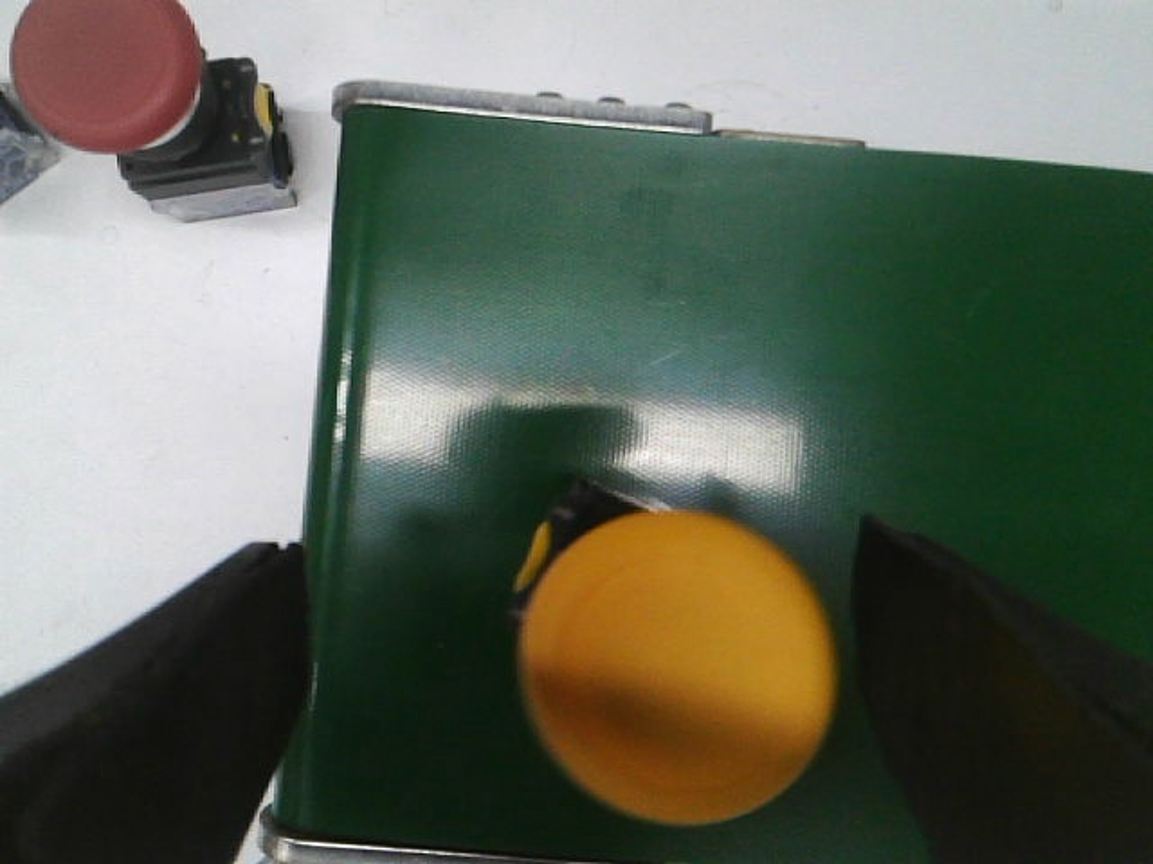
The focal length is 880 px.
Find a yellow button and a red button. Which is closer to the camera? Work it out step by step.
Yellow button: pixel (678, 656), depth ≈ 11.9 cm
Red button: pixel (105, 71), depth ≈ 18.0 cm
Depths: 11.9 < 18.0
Answer: yellow button
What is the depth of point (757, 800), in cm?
11.7
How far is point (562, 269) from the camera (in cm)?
18.6
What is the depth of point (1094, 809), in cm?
7.0
